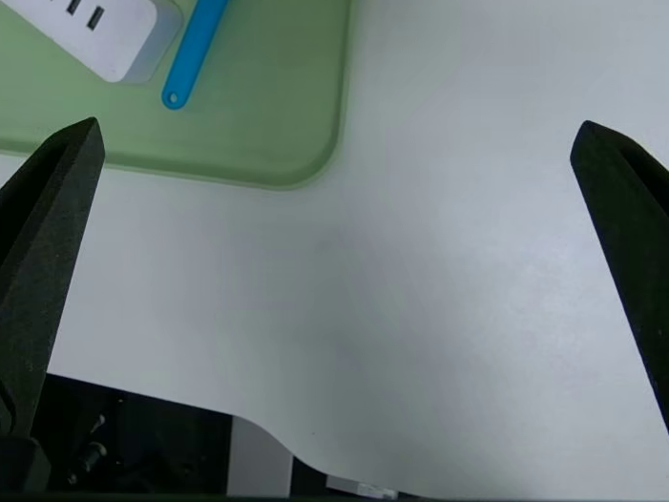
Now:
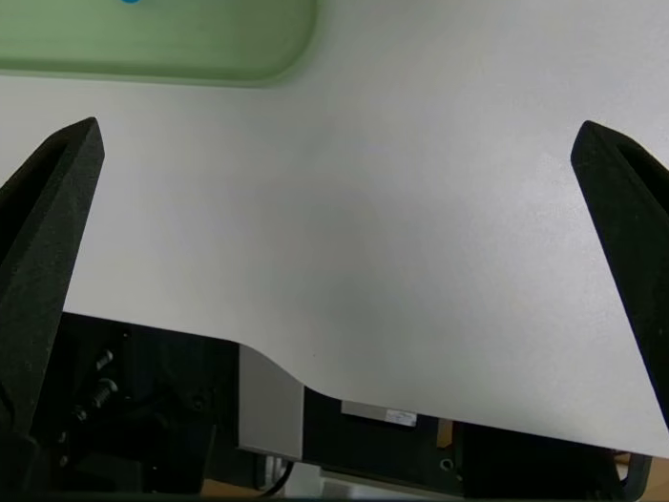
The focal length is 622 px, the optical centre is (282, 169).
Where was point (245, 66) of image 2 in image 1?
[270, 171]
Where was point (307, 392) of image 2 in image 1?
[296, 463]
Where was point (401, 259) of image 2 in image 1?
[399, 351]
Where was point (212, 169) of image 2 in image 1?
[232, 259]
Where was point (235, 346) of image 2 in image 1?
[228, 419]
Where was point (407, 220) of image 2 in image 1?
[406, 317]
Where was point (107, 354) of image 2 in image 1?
[100, 418]
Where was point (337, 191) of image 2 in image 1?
[345, 286]
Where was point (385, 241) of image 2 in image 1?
[385, 334]
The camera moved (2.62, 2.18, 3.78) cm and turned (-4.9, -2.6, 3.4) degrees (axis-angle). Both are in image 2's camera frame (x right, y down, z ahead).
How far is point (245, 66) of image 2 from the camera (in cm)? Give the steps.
In image 1: (270, 171)
Lens distortion: small
Corrected for the turn = (270, 171) rotated by (4.9, 2.6, -3.4) degrees = (297, 118)
Parallax in x = 297 - 245 = 52 px
Pixels from centre = 297 - 282 = 15 px
Depth = (focal length * move right - pixels from centre * move ahead) / parallax = (622 * 2.62 - 15 * 3.78) / 52 = (1629.64 - 56.7) / 52 = 1572.94 / 52 = 30.2 cm
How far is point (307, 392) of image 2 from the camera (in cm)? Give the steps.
In image 1: (296, 463)
Lens distortion: small
Corrected for the turn = (296, 463) rotated by (4.9, 2.6, -3.4) degrees = (339, 399)
Parallax in x = 339 - 307 = 32 px
Pixels from centre = 339 - 282 = 57 px
Depth = (focal length * move right - pixels from centre * move ahead) / parallax = (622 * 2.62 - 57 * 3.78) / 32 = (1629.64 - 215.46) / 32 = 1414.18 / 32 = 44.2 cm
